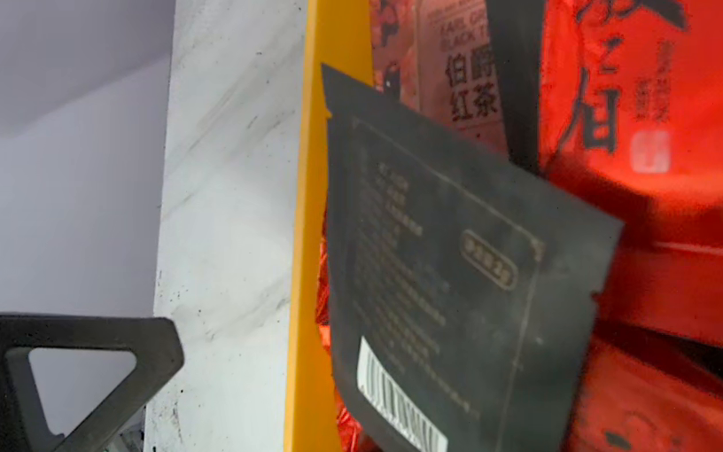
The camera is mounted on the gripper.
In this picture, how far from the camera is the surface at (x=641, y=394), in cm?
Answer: 8.6 centimeters
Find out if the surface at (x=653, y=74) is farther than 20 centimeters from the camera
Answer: no
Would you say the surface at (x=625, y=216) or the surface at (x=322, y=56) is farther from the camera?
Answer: the surface at (x=322, y=56)
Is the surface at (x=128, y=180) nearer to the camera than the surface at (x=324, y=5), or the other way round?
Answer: the surface at (x=324, y=5)
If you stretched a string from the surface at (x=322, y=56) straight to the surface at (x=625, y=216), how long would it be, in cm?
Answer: 11.8 centimeters
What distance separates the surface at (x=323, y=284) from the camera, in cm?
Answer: 18.5 centimeters
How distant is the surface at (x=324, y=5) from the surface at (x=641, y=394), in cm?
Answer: 13.8 centimeters
